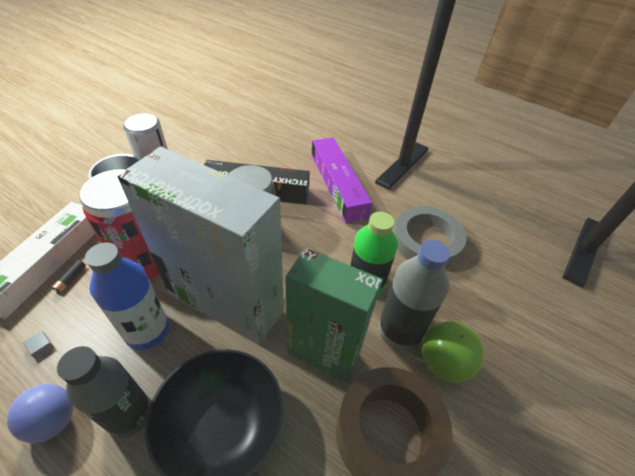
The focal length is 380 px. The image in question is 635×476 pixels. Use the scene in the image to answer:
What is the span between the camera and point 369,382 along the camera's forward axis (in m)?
0.42

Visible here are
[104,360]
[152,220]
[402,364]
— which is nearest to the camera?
[104,360]

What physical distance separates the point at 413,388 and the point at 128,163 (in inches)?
20.31

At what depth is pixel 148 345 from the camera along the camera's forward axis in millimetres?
477

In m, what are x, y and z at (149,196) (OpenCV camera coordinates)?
(-0.163, -0.040, 0.370)

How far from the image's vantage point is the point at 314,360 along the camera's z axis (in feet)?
1.52

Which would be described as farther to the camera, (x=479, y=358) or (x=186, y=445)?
(x=479, y=358)

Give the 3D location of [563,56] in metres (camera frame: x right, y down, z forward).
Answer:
(0.308, -0.227, 0.476)

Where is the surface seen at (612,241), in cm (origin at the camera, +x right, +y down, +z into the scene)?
(50.0, 0.6, 64.6)

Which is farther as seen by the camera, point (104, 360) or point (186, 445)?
point (186, 445)

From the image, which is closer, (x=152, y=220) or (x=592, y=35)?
(x=152, y=220)

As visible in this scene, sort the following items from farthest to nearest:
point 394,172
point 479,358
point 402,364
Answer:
point 394,172, point 402,364, point 479,358

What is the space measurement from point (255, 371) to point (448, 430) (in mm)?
216

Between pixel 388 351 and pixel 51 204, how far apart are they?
1.949 ft

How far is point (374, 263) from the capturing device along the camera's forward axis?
49.2 cm

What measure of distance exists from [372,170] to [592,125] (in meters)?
0.57

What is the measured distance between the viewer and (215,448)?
1.339 ft

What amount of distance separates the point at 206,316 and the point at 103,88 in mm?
693

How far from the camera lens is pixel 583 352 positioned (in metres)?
0.51

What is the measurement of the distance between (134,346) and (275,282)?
0.644ft

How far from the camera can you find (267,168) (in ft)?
2.16

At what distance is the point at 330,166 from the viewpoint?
0.68 metres

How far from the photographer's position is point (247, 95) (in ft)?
2.97
